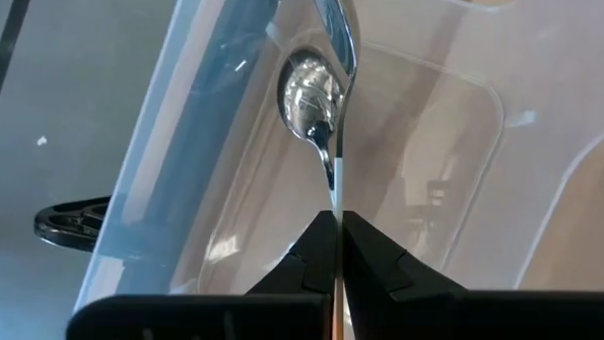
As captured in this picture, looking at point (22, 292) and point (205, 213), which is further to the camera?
point (22, 292)

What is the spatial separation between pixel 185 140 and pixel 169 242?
5.5 centimetres

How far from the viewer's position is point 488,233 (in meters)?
0.160

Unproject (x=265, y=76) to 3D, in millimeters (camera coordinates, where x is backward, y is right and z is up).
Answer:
(-179, -20, 51)

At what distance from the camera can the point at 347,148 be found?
172 millimetres

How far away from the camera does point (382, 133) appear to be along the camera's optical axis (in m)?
0.169

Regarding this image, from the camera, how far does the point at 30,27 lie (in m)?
0.214

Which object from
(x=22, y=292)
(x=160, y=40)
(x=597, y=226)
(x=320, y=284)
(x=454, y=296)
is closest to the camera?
(x=454, y=296)

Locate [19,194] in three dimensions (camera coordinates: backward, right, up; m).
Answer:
(-0.220, -0.188, -0.016)

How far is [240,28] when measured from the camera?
0.169 m

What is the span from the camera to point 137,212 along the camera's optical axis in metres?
0.161

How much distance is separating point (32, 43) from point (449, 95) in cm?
25.8

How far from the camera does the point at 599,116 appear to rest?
0.492 feet

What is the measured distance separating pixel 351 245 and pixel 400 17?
13.4cm

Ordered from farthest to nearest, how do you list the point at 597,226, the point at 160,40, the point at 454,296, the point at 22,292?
the point at 22,292, the point at 160,40, the point at 597,226, the point at 454,296

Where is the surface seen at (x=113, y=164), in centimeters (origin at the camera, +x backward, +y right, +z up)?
(-20.3, -11.6, 0.3)

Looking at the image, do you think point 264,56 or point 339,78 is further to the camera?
point 264,56

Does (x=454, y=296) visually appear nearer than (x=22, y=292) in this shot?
Yes

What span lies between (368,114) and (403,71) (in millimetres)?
27

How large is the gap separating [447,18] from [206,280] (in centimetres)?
18.9

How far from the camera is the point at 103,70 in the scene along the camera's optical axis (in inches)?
8.05

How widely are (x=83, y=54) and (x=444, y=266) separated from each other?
246 mm

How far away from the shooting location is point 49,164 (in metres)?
0.214
